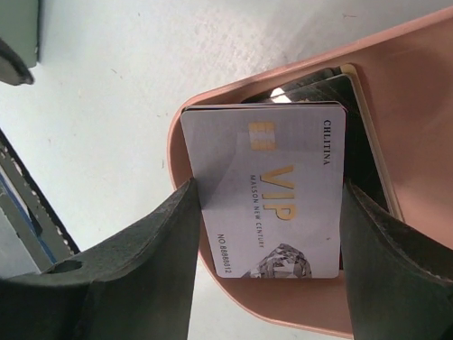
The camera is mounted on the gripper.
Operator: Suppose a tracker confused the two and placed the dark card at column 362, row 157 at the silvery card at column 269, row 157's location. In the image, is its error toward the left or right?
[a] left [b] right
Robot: a
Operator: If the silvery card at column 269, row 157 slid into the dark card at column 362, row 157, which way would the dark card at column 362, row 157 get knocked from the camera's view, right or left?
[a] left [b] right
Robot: b
